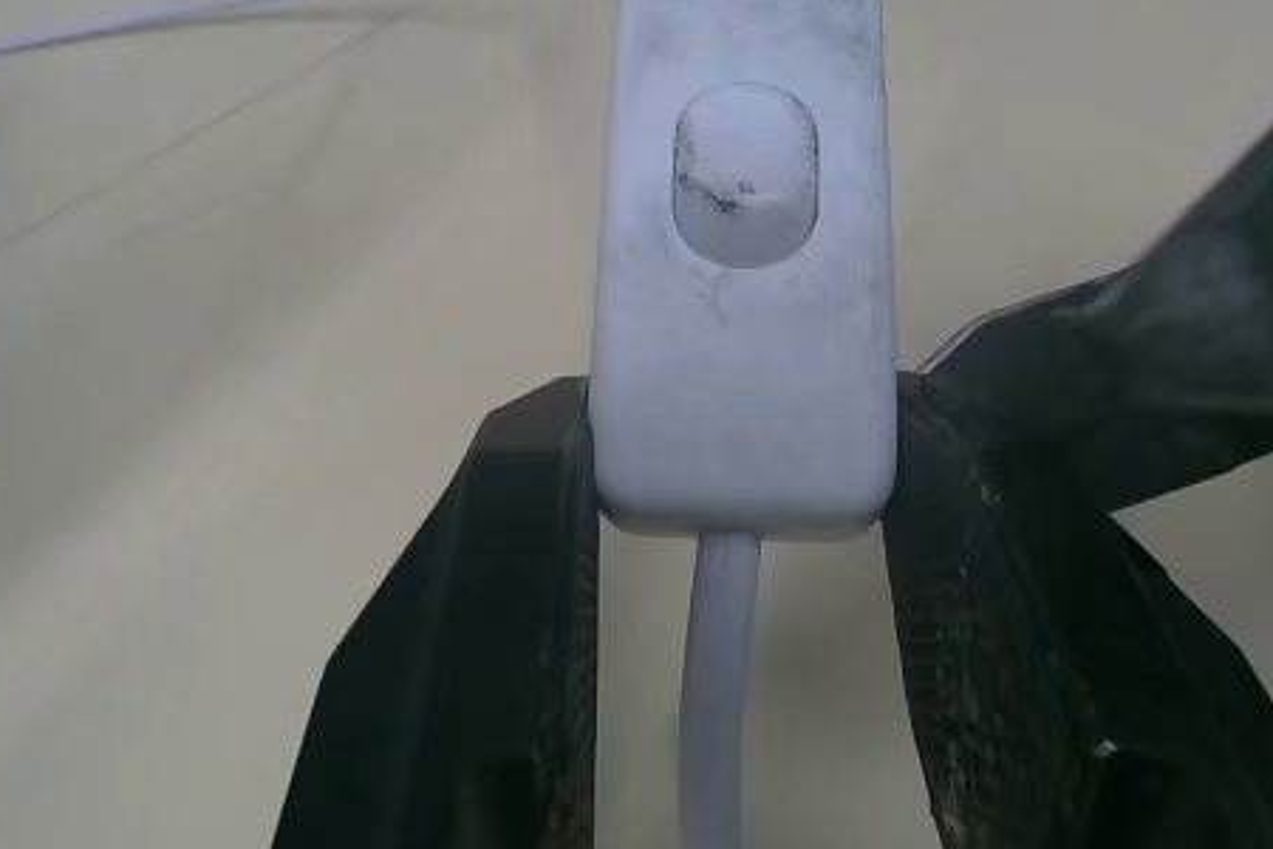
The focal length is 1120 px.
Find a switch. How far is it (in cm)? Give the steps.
Pixel: (748, 239)
Endpoints: (674, 175), (816, 175)
Span in the image = 816 - 674 = 142 px
True span ≈ 1.1 cm
Depth = focal length · true span / span in the image = 1120 · 1.1 / 142 = 8.7 cm
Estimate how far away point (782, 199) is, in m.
0.087
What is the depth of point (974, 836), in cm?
7.4
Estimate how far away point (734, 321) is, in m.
0.087
